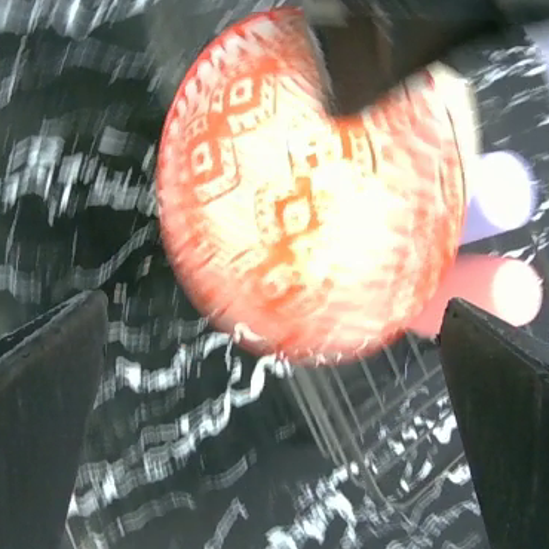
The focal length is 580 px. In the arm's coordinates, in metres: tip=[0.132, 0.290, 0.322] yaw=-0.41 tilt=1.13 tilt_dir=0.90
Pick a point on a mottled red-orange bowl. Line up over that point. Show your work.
Mottled red-orange bowl: at (309, 224)
Spot straight below the gripper: (67, 334)
Gap right in the image ≈ 0.034 m
Gap up in the image ≈ 0.031 m
Image right, in the arm's axes = (cos(yaw), sin(yaw)) = (cos(-0.41), sin(-0.41)) = (0.917, -0.399)
Image up, in the arm's axes = (-sin(yaw), cos(yaw)) = (0.399, 0.917)
Move = gap right * image right + gap up * image up = 0.034 * (0.917, -0.399) + 0.031 * (0.399, 0.917) = (0.044, 0.015) m
New position = tip + move = (0.132, 0.290) + (0.044, 0.015) = (0.176, 0.305) m
Distance to move = sqrt(0.044^2 + 0.015^2) = 0.046 m
Lined up before the move (within 0.02 m)? 0.046 >= 0.02, so no
